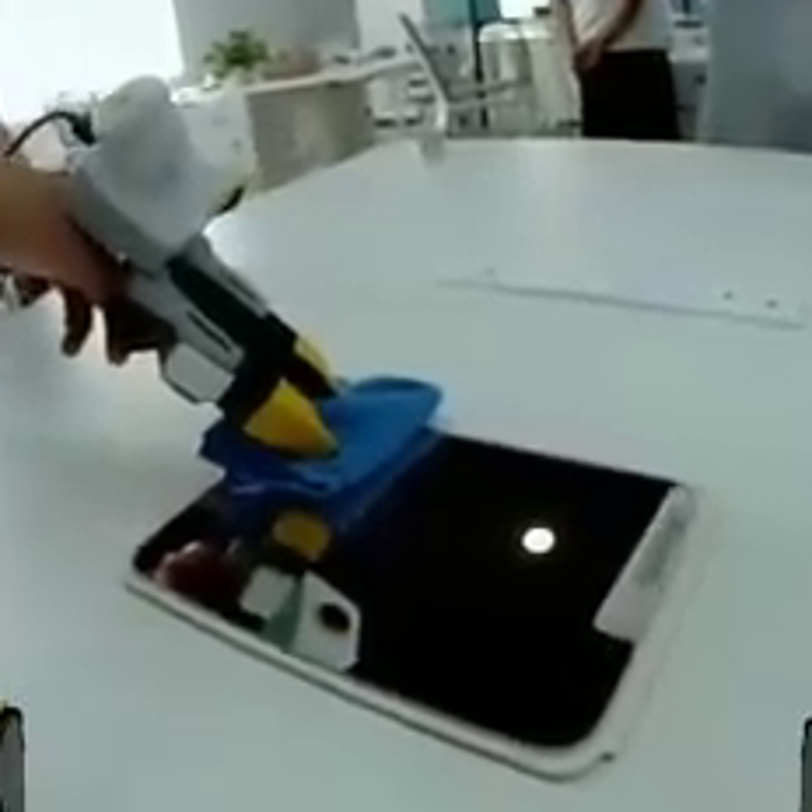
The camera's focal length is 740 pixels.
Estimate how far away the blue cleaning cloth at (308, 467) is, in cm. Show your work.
Real span ≈ 11.2 cm
Endpoints: (227, 491), (432, 432)
Span in the image = √((432 − 227)² + (491 − 432)²) = 213 px
Distance = focal length × real span / span in the image = 740 × 11.2 / 213 = 38.9 cm
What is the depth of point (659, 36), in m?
2.279
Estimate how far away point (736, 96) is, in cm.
99.9
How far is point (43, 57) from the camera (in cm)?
418.3
